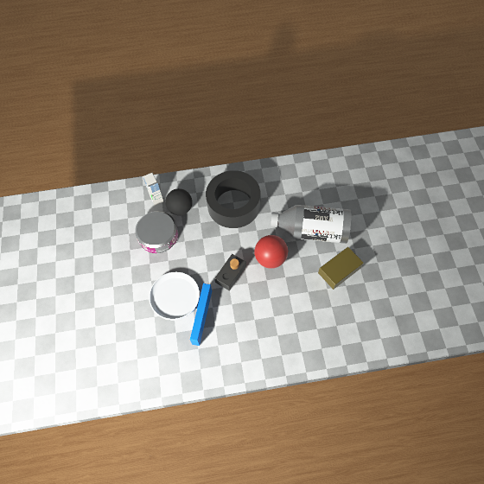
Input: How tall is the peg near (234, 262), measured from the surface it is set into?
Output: approximately 0.013 meters
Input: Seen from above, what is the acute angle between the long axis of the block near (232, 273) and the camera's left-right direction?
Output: approximately 58 deg
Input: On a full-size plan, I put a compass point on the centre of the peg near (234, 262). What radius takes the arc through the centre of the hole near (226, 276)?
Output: approximately 0.029 meters
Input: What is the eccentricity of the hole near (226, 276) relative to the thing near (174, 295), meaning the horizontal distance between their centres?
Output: approximately 0.107 meters
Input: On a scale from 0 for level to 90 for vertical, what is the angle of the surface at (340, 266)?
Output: approximately 0 deg
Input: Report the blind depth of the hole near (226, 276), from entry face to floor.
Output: approximately 0.003 meters
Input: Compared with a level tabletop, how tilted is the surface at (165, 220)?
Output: approximately 1 deg
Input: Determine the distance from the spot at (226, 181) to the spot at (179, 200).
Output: approximately 0.110 meters
